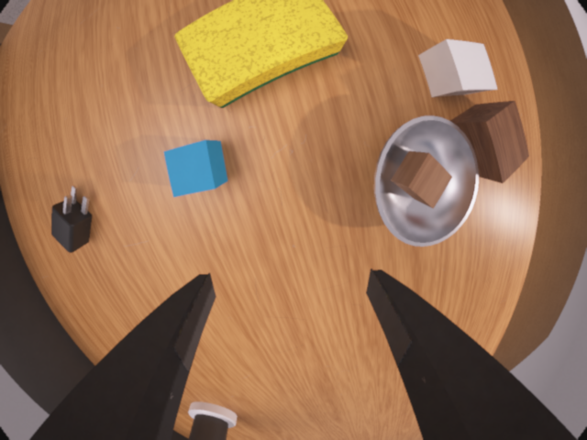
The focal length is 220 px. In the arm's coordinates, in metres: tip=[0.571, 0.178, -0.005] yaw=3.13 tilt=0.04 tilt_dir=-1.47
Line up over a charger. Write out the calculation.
Charger: pixel (71, 222)
Going straight down, the gripper lands at: (289, 215)
Offset right in the picture: about -0.204 m
Offset up in the picture: about 0.009 m (measured parallel to the ground, though from here the point appears below the landing spot)
Picture right, in the arm's axes = (cos(yaw), sin(yaw)) = (cos(3.13), sin(3.13)) = (-1.000, 0.012)
Picture up, in the arm's axes = (-sin(yaw), cos(yaw)) = (-0.012, -1.000)
Move = offset right * picture right + offset up * picture up = -0.204 * (-1.000, 0.012) + 0.009 * (-0.012, -1.000) = (0.204, -0.011) m
Goal = tip + move = (0.571, 0.178) + (0.204, -0.011) = (0.775, 0.167) m
Distance to move = sqrt(0.204^2 + (-0.011)^2) = 0.204 m
Lined up already (within 0.02 m)? 0.204 >= 0.02, so no
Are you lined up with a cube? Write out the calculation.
Cube: pixel (494, 138)
Going straight down, the gripper lands at: (289, 215)
Offset right in the picture: about 0.143 m
Offset up in the picture: about 0.070 m
Picture right, in the arm's axes = (cos(yaw), sin(yaw)) = (cos(3.13), sin(3.13)) = (-1.000, 0.012)
Picture up, in the arm's axes = (-sin(yaw), cos(yaw)) = (-0.012, -1.000)
Move = offset right * picture right + offset up * picture up = 0.143 * (-1.000, 0.012) + 0.070 * (-0.012, -1.000) = (-0.144, -0.068) m
Goal = tip + move = (0.571, 0.178) + (-0.144, -0.068) = (0.427, 0.110) m
Distance to move = sqrt((-0.144)^2 + (-0.068)^2) = 0.159 m
Lined up (within 0.02 m)? 0.159 >= 0.02, so no
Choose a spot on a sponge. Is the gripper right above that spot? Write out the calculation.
Sponge: pixel (257, 44)
Going straight down, the gripper lands at: (289, 215)
Offset right in the picture: about -0.017 m
Offset up in the picture: about 0.118 m
Picture right, in the arm's axes = (cos(yaw), sin(yaw)) = (cos(3.13), sin(3.13)) = (-1.000, 0.012)
Picture up, in the arm's axes = (-sin(yaw), cos(yaw)) = (-0.012, -1.000)
Move = offset right * picture right + offset up * picture up = -0.017 * (-1.000, 0.012) + 0.118 * (-0.012, -1.000) = (0.016, -0.118) m
Goal = tip + move = (0.571, 0.178) + (0.016, -0.118) = (0.587, 0.060) m
Distance to move = sqrt(0.016^2 + (-0.118)^2) = 0.119 m
Lined up (within 0.02 m)? 0.119 >= 0.02, so no
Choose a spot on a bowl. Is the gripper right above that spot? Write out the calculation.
Bowl: pixel (454, 199)
Going straight down, the gripper lands at: (289, 215)
Offset right in the picture: about 0.140 m
Offset up in the picture: about 0.016 m
Picture right, in the arm's axes = (cos(yaw), sin(yaw)) = (cos(3.13), sin(3.13)) = (-1.000, 0.012)
Picture up, in the arm's axes = (-sin(yaw), cos(yaw)) = (-0.012, -1.000)
Move = offset right * picture right + offset up * picture up = 0.140 * (-1.000, 0.012) + 0.016 * (-0.012, -1.000) = (-0.140, -0.014) m
Goal = tip + move = (0.571, 0.178) + (-0.140, -0.014) = (0.431, 0.164) m
Distance to move = sqrt((-0.140)^2 + (-0.014)^2) = 0.141 m
Lined up (within 0.02 m)? 0.141 >= 0.02, so no
